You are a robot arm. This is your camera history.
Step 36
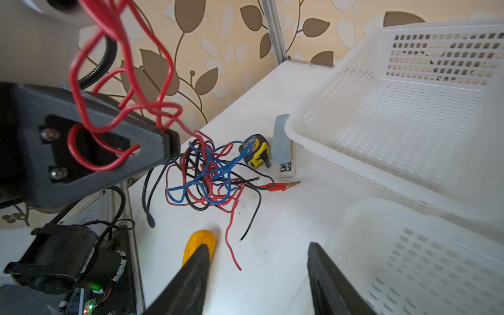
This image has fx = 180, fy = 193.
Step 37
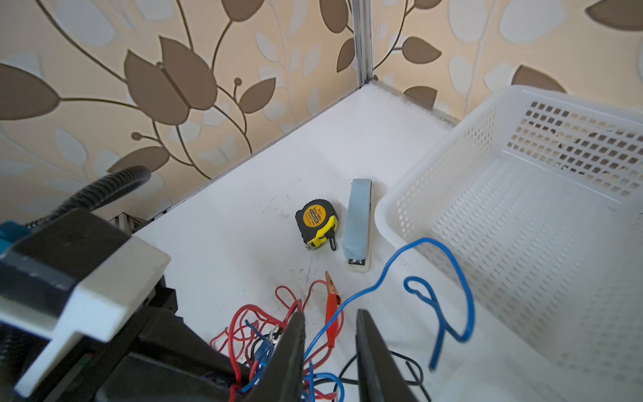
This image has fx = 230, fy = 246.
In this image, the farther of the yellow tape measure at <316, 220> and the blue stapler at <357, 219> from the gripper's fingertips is the yellow tape measure.
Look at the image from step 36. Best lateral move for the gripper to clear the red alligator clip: left.
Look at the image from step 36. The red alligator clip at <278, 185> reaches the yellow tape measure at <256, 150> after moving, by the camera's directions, 0.046 m left, 0.069 m up and 0.041 m forward.
